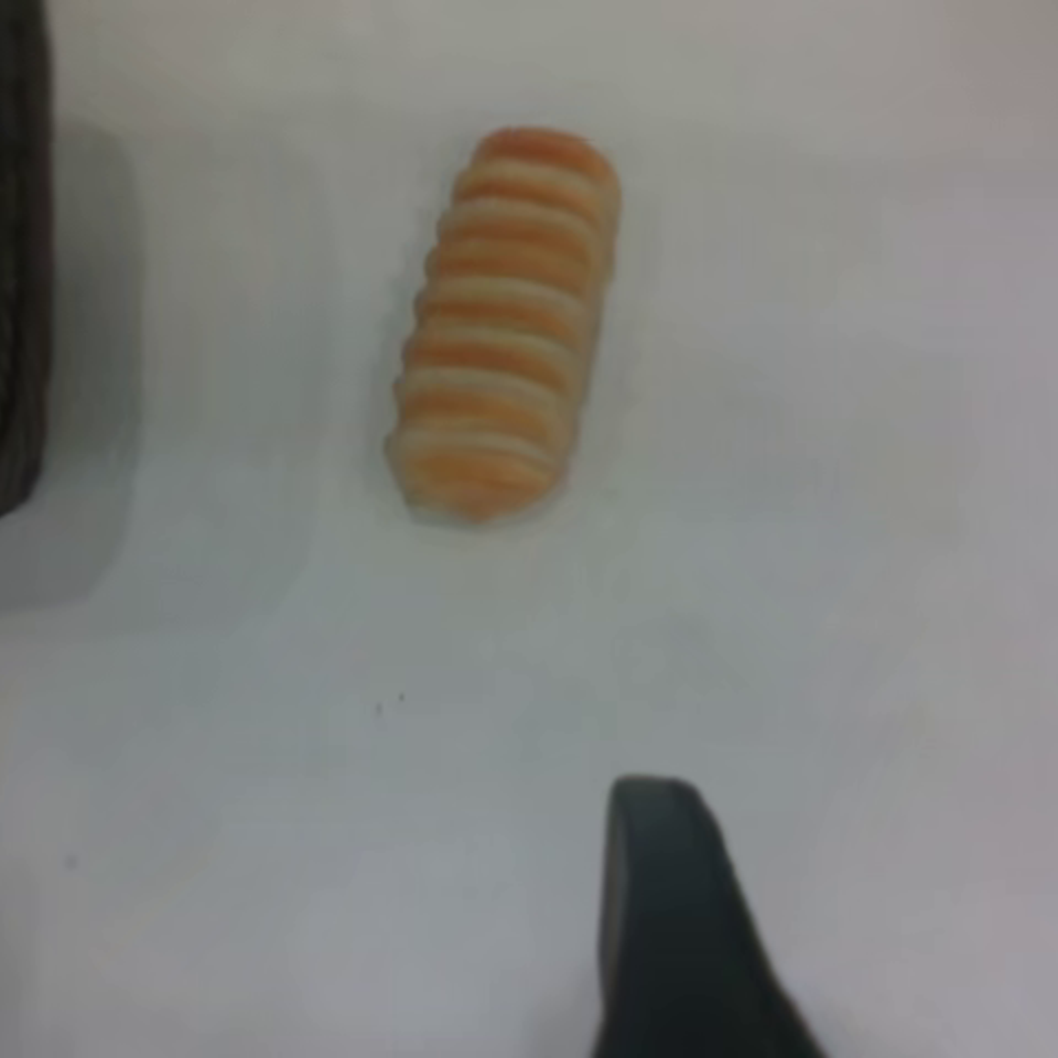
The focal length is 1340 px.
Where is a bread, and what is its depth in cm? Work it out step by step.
Location: (499, 351)
Opposite edges: (462, 516), (547, 131)
Apparent size = √((547 - 462)² + (516 - 131)²) = 394 px
Real size ≈ 14.0 cm
Distance from the camera = focal length · real size / apparent size = 1340 · 14.0 / 394 = 47.6 cm
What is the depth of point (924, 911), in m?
0.419
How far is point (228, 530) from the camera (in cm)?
47.9
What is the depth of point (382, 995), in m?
0.421
